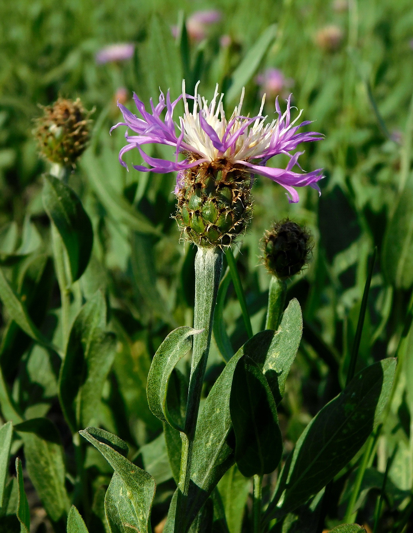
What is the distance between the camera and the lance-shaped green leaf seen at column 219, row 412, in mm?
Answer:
205
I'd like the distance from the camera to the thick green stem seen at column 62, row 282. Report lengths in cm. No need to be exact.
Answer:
26
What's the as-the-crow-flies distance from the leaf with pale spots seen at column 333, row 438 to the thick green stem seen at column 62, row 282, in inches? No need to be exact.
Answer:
4
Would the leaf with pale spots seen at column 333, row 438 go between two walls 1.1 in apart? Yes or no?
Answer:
Yes
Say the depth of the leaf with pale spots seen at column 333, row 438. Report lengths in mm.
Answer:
210
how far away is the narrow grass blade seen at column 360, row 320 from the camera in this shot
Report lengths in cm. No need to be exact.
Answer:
22
